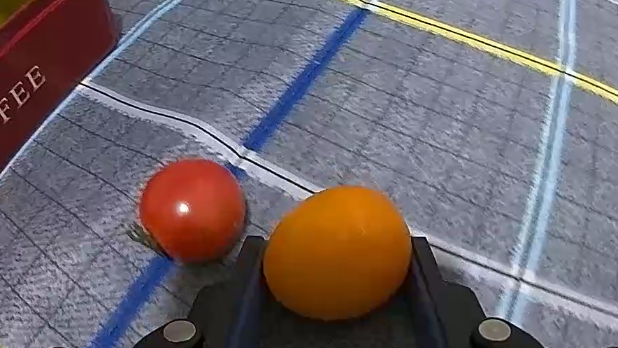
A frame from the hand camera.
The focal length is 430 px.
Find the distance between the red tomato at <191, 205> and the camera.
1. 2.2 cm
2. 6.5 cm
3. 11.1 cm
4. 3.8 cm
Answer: 3
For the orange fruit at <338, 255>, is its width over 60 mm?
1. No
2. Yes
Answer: 1
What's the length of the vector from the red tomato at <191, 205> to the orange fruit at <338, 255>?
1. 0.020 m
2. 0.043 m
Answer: 2
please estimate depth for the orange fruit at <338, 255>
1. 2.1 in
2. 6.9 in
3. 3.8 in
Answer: 3
